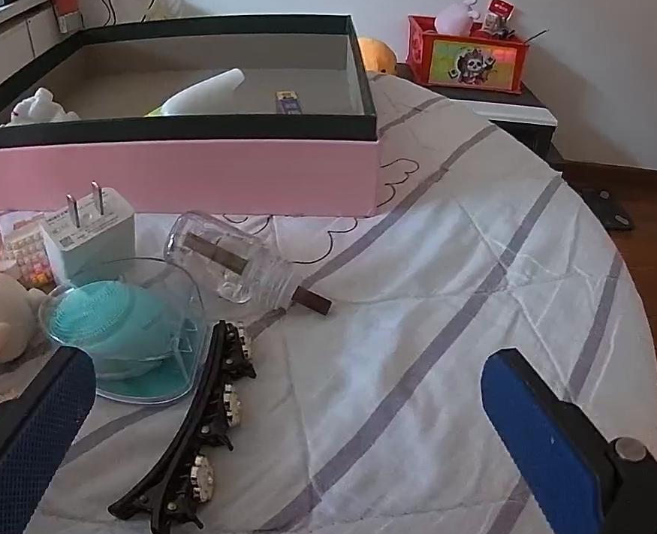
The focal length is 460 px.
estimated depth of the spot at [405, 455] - 6.0 in
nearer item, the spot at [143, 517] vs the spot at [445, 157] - the spot at [143, 517]
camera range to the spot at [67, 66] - 14.3 in
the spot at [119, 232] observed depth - 7.2 in
